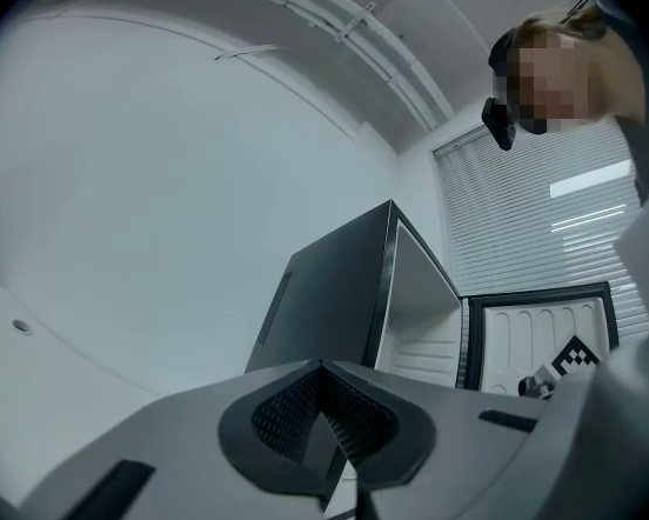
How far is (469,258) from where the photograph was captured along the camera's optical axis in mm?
583

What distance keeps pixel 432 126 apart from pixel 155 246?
189.5 cm

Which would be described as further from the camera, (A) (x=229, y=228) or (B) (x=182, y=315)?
(A) (x=229, y=228)

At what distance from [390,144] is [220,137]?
142.2 centimetres

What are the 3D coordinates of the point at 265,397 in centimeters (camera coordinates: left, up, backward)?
(2.3, -5.4, -5.6)

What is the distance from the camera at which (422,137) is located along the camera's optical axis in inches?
49.74

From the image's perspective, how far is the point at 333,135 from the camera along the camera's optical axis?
0.889m

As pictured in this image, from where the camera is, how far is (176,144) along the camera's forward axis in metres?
0.402

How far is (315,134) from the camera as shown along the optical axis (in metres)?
0.802

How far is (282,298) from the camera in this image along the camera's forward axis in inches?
16.00

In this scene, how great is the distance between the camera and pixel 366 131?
1.180 metres

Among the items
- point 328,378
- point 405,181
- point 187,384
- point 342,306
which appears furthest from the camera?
point 405,181

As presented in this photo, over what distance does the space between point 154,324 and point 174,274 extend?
0.411 feet

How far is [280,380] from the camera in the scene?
0.071m

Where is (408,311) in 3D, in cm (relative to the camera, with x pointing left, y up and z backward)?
(-26.3, -15.7, -51.2)

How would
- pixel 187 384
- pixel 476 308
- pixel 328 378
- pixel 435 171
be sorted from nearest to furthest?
pixel 328 378, pixel 187 384, pixel 476 308, pixel 435 171

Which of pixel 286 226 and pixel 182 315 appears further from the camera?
pixel 286 226

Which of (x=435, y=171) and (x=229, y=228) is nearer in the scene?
(x=229, y=228)

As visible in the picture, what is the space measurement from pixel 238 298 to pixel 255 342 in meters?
0.123

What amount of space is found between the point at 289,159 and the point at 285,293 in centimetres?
54.1

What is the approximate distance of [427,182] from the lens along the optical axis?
0.950 metres

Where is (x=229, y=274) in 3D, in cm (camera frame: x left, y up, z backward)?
(24.4, -3.6, -42.3)

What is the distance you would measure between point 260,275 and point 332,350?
1.092 feet
